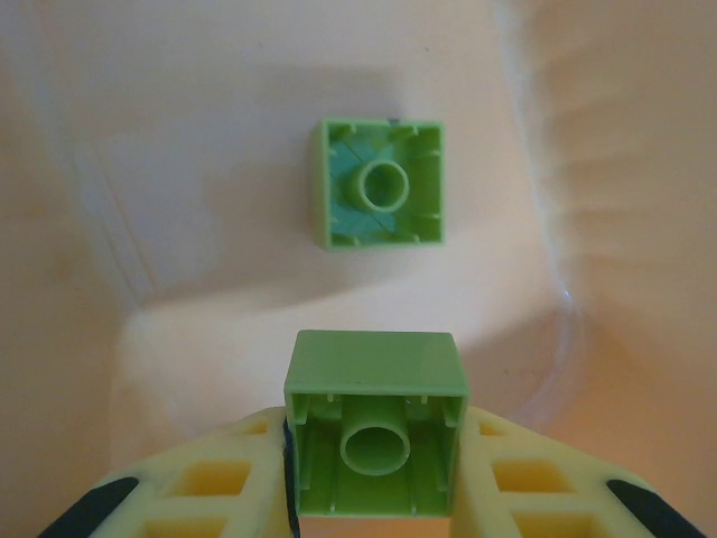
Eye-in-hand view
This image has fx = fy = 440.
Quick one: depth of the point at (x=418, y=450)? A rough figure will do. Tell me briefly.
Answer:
Approximately 84 millimeters.
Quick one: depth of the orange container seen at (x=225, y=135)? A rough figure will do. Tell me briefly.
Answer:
Approximately 117 millimeters.
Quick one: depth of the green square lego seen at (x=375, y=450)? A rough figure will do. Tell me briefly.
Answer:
Approximately 83 millimeters.
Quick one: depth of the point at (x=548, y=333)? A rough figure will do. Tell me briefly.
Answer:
Approximately 150 millimeters.
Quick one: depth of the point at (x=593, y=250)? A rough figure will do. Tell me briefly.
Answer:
Approximately 138 millimeters.
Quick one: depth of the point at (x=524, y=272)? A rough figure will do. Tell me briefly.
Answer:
Approximately 145 millimeters.
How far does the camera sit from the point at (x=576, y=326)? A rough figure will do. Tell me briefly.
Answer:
The depth is 150 millimeters.
